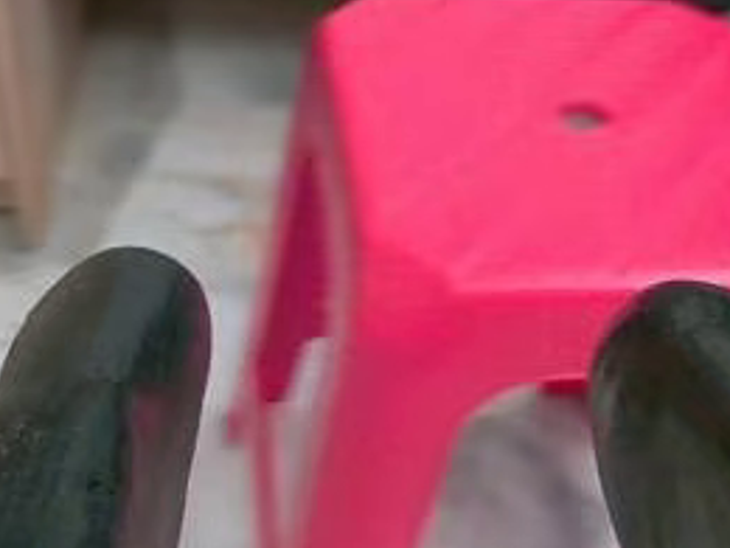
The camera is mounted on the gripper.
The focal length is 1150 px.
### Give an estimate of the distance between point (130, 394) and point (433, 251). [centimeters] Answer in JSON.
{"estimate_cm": 42.9}

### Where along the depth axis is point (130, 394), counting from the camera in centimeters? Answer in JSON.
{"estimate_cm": 7.6}

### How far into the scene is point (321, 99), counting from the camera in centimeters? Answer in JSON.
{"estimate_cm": 62.9}

